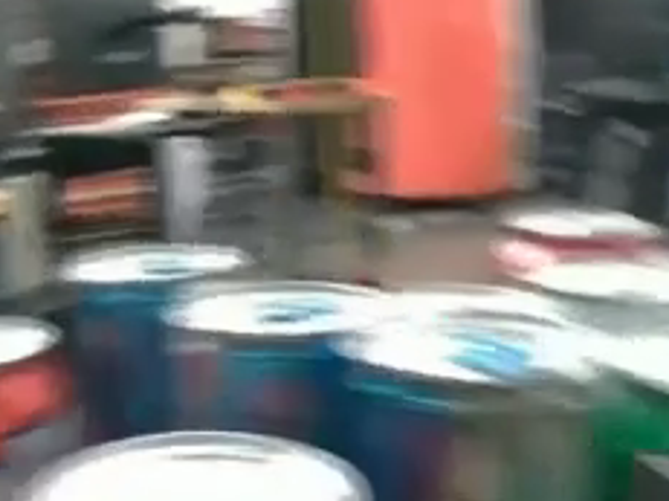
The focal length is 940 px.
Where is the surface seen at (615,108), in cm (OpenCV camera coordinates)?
(116.6, -58.9, 417.6)

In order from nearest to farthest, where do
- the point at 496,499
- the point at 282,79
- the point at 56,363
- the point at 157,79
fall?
the point at 496,499 → the point at 56,363 → the point at 157,79 → the point at 282,79

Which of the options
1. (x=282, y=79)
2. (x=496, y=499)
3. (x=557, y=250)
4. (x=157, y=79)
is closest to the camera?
(x=496, y=499)

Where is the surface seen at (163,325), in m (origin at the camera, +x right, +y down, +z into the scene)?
(-0.049, 0.021, 0.264)

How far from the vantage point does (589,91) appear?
411.1cm

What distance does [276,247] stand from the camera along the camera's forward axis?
411.9cm

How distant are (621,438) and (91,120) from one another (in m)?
3.237

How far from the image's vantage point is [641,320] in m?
0.282

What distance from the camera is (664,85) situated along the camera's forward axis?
4159mm

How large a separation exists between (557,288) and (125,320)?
13.1 centimetres

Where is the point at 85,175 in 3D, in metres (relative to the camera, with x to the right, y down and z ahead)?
(-0.917, -0.276, 3.392)

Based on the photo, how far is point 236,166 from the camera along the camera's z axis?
157.61 inches

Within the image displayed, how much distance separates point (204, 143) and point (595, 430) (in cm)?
346.0

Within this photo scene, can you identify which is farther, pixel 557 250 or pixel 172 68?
pixel 172 68

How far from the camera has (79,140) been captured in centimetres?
333.1

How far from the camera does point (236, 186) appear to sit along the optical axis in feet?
13.213

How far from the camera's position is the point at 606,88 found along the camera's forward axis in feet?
13.502

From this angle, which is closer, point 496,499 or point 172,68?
point 496,499

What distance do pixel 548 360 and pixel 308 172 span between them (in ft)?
12.876

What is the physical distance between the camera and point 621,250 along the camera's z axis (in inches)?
14.85

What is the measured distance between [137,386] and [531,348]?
0.394 feet

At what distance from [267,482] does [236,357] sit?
39 mm
